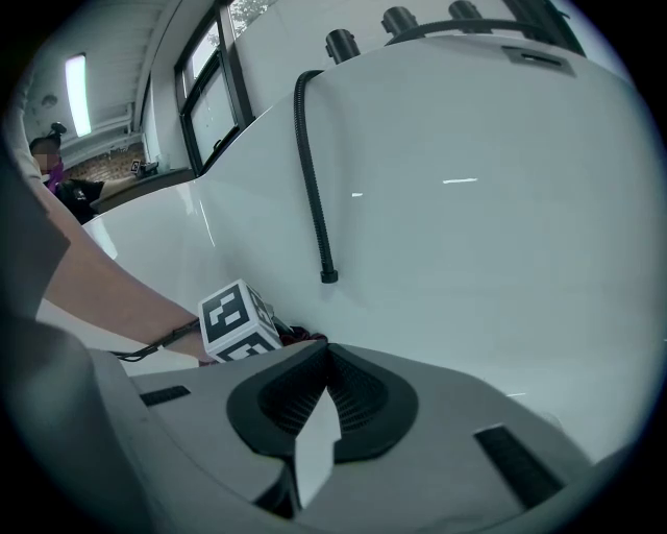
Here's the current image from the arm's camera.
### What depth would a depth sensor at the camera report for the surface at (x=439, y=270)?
15.4 cm

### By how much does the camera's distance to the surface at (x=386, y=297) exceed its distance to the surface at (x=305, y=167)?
3.2 cm

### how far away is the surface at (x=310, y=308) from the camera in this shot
27.2 cm

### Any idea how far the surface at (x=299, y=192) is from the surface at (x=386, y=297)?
18.5 cm

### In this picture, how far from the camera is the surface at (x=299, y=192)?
20.6 cm

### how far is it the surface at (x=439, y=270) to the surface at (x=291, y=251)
20.9 cm

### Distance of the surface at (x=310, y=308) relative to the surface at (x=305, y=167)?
21.8 cm

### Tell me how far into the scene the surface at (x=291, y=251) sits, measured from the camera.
25.0 cm

